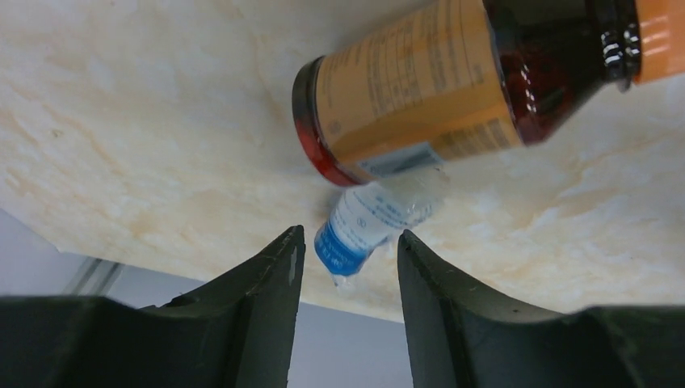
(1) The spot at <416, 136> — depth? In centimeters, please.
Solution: Its depth is about 9.0 cm.
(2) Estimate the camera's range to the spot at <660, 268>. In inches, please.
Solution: 7.2 in from the camera.
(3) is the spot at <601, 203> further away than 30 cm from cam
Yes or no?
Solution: no
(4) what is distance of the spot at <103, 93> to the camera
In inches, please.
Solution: The depth is 6.7 in.
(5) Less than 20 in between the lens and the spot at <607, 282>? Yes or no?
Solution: yes
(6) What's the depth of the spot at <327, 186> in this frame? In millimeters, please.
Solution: I'd estimate 189 mm.
